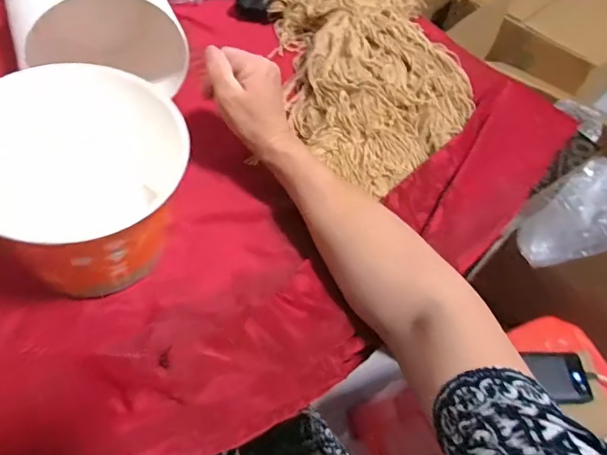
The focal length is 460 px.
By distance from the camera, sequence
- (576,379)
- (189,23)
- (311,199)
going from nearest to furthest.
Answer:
(311,199) < (189,23) < (576,379)

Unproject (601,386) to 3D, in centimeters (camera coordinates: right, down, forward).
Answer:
(46.7, 24.7, 76.3)

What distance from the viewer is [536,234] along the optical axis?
713mm

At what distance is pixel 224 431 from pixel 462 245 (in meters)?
0.284

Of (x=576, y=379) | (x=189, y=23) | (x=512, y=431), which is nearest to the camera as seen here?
(x=512, y=431)

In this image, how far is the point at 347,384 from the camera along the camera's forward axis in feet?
3.474

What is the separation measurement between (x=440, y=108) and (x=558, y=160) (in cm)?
14.8

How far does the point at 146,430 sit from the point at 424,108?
417mm

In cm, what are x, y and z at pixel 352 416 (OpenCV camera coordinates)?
(10.8, 41.6, 105.9)

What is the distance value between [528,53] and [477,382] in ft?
4.187

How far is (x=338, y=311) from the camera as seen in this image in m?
0.430

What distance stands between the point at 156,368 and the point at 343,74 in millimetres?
369

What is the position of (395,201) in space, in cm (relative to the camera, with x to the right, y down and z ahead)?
(9.4, -2.8, 47.9)

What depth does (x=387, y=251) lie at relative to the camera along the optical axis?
397mm

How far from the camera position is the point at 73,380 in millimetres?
372

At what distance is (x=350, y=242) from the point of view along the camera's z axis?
0.409m

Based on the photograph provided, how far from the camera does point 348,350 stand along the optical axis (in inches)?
16.87

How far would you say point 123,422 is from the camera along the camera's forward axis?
0.366 meters

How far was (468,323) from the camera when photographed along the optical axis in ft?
1.178

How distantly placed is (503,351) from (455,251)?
0.137 m

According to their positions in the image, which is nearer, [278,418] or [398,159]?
[278,418]

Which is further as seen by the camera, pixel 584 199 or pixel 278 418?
pixel 584 199

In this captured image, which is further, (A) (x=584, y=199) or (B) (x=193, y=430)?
(A) (x=584, y=199)
